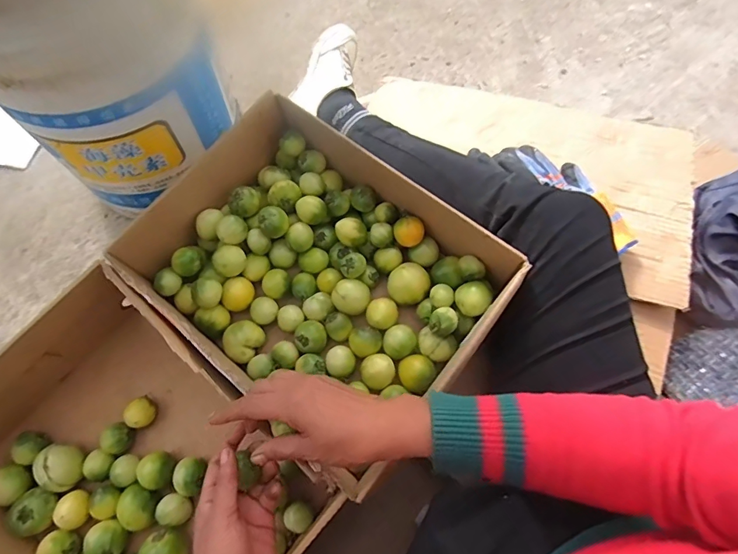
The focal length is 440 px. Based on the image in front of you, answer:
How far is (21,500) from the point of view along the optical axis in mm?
439

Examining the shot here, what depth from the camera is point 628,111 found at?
799 millimetres

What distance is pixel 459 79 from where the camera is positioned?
82.2 centimetres

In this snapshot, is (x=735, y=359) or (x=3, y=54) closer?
(x=3, y=54)

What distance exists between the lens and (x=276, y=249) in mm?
526

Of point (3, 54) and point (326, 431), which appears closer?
point (326, 431)

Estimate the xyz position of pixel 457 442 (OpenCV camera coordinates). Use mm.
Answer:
(61, 116, 311)

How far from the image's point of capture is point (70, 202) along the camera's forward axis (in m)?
0.714

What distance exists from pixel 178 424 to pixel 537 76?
833 mm

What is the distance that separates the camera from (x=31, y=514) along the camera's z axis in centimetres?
43.5

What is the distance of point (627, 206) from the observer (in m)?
0.587

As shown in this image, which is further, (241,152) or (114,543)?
(241,152)

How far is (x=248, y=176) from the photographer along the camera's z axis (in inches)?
21.73

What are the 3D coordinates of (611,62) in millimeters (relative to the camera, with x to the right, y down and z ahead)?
(461, -409, 839)

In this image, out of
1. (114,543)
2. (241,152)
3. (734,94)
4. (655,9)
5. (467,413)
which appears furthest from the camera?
(655,9)

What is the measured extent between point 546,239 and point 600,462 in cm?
22.1

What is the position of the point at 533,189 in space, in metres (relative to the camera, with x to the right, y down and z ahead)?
(0.183, -0.098, 0.493)

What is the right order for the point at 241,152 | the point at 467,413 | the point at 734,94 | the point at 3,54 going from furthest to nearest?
1. the point at 734,94
2. the point at 241,152
3. the point at 3,54
4. the point at 467,413

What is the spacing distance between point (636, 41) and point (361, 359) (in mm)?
854

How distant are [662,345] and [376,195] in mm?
385

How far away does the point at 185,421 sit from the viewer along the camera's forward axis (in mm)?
500

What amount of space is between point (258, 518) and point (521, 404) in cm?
24.1

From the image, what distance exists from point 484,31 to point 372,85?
0.263 metres
